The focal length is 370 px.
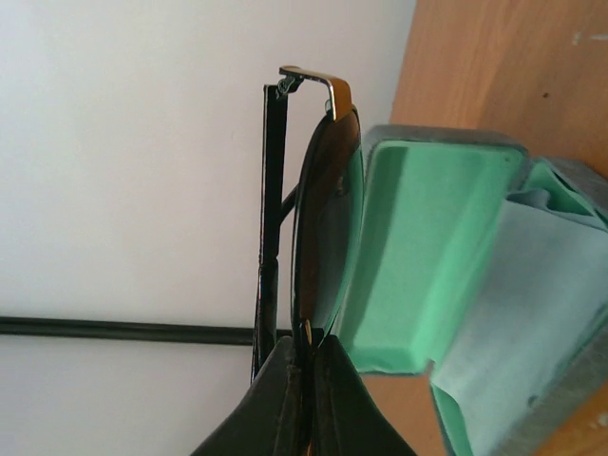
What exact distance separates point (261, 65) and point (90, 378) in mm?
674

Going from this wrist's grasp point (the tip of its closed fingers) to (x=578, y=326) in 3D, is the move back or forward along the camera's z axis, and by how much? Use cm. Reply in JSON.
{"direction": "forward", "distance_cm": 3.2}

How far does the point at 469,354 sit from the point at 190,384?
0.666m

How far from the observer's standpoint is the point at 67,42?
1.360ft

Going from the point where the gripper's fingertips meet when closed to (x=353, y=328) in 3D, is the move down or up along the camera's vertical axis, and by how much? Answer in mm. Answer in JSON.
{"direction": "down", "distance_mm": 26}

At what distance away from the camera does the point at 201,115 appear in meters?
0.469

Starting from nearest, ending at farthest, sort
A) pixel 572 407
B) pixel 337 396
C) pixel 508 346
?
pixel 337 396
pixel 572 407
pixel 508 346

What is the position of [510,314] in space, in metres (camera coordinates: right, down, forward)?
(0.091, 0.039, 0.162)

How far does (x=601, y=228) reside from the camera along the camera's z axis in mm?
119

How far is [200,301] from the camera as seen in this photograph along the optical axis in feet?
2.346

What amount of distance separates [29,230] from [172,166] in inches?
11.39

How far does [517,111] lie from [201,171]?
0.423m

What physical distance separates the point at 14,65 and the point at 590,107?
1.814 ft

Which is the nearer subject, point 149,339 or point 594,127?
point 594,127

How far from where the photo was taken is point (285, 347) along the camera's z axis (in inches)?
3.39

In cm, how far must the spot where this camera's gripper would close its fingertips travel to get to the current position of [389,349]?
15.2

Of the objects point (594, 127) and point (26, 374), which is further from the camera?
point (26, 374)

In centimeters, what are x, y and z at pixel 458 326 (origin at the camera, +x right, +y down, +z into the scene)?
(8.3, 5.4, 19.8)

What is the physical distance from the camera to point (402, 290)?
7.88 inches

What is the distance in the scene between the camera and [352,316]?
0.680ft

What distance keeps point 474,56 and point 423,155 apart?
0.128 metres

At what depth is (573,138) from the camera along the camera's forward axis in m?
0.146

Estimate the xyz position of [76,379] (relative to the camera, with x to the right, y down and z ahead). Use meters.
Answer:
(-0.442, 0.298, 0.716)

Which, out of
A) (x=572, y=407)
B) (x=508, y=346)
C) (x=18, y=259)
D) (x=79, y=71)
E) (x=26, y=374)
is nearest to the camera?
(x=572, y=407)

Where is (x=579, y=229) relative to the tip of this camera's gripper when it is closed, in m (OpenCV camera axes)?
(0.092, -0.032, 0.029)

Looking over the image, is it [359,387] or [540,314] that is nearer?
[359,387]

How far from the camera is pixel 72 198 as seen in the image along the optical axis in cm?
55.7
